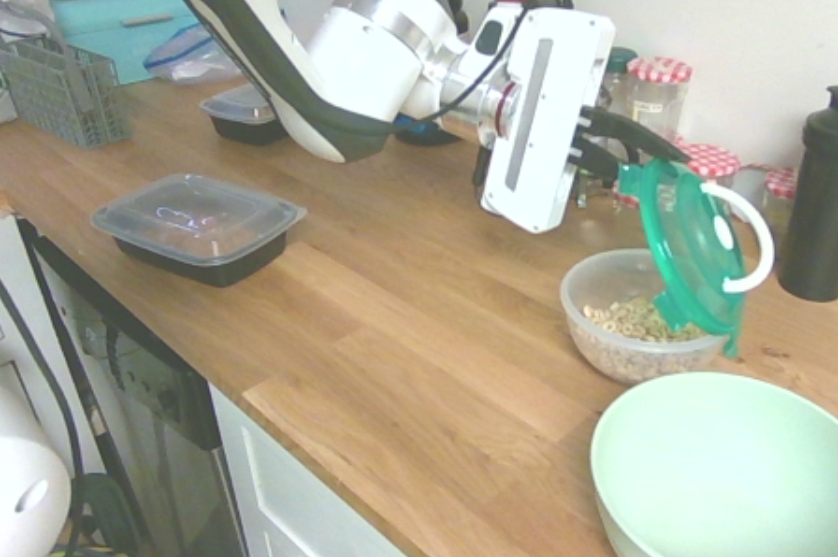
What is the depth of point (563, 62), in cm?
62.4
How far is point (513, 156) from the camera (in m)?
0.676
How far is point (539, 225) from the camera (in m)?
0.676
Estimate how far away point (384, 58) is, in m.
0.604
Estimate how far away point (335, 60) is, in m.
0.596
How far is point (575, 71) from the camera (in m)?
0.620
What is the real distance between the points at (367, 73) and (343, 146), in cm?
6.3
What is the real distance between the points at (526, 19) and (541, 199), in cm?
15.7
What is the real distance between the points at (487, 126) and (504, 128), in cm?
1.7
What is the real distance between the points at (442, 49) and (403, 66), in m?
0.063
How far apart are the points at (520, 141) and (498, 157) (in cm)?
2.8
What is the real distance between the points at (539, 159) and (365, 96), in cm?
16.3
